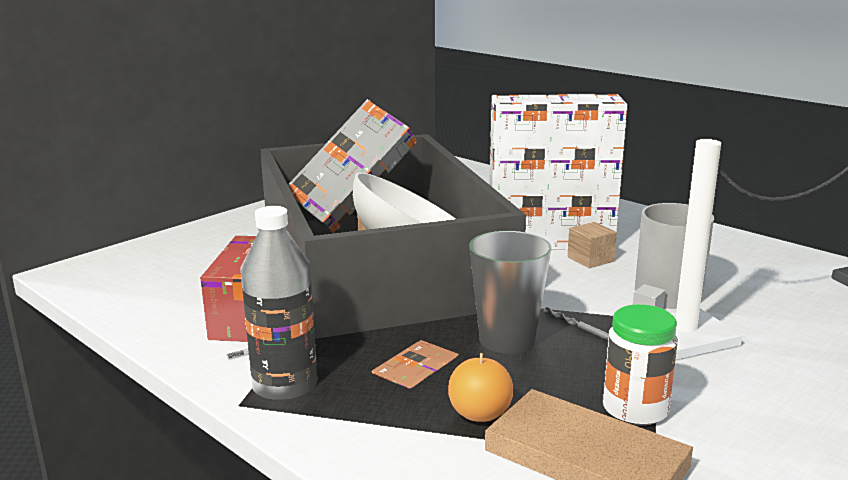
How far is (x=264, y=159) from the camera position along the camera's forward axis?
1.204m

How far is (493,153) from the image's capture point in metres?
1.139

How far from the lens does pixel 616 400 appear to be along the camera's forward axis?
2.593ft

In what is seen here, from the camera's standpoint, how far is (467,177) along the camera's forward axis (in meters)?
1.124

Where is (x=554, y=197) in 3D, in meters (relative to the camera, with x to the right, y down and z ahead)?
(0.180, -0.059, 1.162)

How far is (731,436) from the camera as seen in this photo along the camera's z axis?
77.8 cm

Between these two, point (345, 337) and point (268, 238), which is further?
point (345, 337)

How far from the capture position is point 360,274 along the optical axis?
94.3 cm

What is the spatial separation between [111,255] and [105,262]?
25 millimetres

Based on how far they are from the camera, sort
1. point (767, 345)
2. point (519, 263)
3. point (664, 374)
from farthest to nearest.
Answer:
point (767, 345)
point (519, 263)
point (664, 374)

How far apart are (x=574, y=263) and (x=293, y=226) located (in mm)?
396

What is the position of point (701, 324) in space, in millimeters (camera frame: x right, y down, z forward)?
(313, 95, 948)

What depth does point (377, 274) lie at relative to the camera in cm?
95.0

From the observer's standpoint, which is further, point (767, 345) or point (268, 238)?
point (767, 345)

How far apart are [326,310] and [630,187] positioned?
282.7 centimetres

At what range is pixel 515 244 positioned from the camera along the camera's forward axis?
0.947 meters

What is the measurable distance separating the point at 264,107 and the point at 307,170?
220 mm
